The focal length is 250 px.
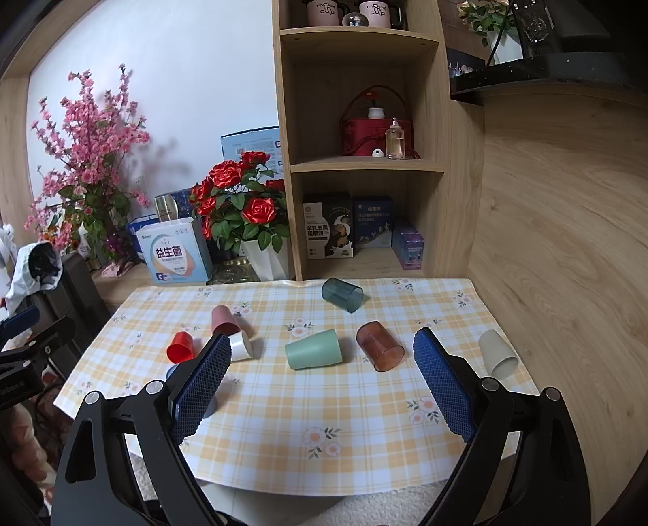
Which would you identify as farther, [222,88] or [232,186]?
[222,88]

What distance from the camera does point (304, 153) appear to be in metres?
0.886

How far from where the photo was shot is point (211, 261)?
96.2cm

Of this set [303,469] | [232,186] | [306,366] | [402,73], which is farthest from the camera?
[402,73]

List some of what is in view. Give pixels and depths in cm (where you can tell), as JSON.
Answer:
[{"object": "dark teal cup", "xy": [342, 294], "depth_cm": 63.6}, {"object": "green cup", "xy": [314, 349], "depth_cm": 47.4}, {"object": "beige cup", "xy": [497, 353], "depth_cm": 39.3}, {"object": "brown cup", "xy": [380, 346], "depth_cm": 45.8}, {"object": "wood wall", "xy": [567, 243]}]

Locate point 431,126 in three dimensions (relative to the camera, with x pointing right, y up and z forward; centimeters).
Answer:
(33.1, 42.4, 60.2)

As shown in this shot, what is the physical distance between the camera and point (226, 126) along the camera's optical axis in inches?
33.72

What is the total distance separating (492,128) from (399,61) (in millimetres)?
420

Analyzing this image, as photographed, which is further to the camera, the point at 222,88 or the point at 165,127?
the point at 165,127

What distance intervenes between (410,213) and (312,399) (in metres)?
0.766

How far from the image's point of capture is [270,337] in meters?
0.583

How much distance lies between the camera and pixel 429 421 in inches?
14.09

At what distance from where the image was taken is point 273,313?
2.171 ft

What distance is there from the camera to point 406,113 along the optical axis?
0.746m

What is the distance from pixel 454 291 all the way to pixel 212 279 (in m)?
0.840

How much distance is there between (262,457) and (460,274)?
76.1 centimetres

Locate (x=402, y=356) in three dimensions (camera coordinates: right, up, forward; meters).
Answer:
(0.170, -0.179, 0.472)

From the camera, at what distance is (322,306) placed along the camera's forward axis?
676 mm
